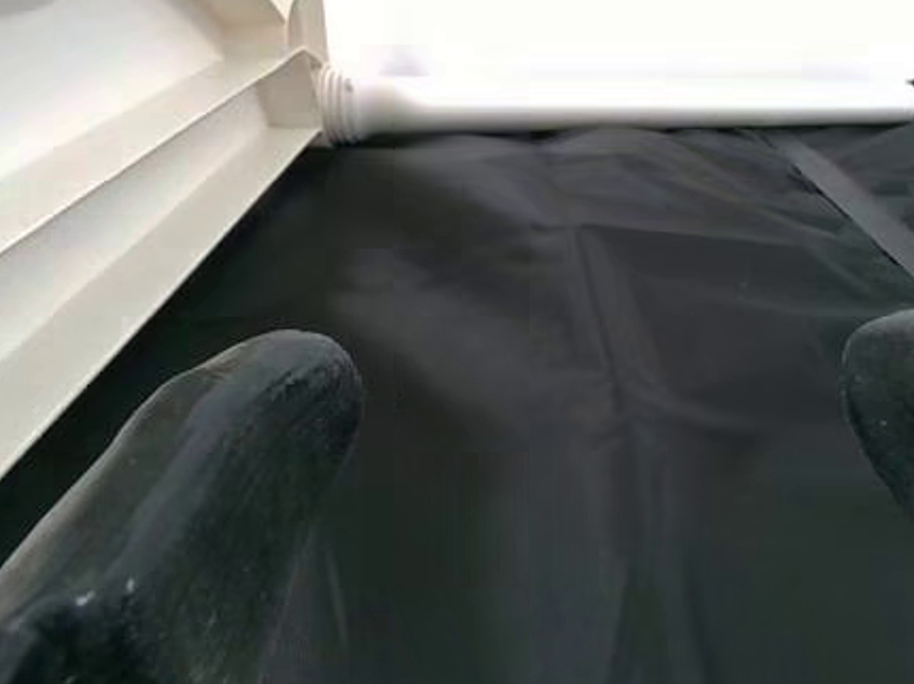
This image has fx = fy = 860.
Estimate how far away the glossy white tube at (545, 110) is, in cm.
55.0
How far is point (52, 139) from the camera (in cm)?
29.4
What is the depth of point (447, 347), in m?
0.29
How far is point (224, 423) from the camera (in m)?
0.07
